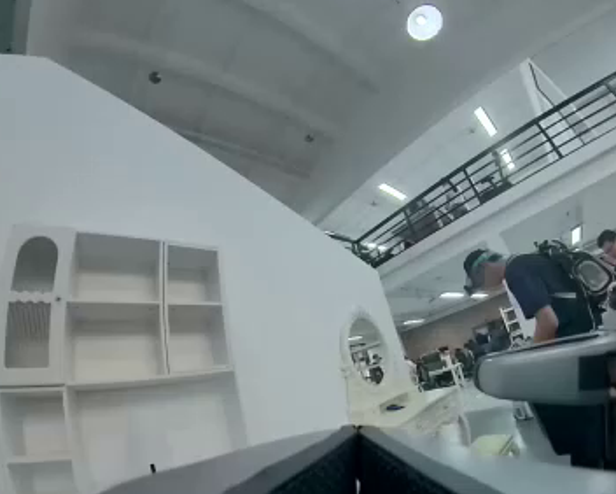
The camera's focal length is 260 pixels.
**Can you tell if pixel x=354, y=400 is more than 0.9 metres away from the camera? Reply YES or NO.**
YES

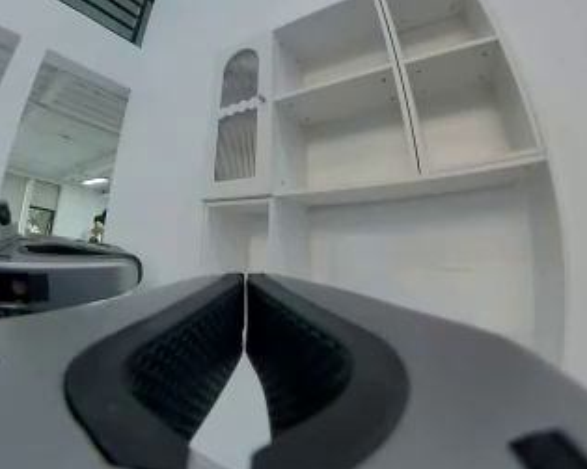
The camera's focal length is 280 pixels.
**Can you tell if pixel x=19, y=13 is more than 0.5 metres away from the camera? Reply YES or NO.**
YES

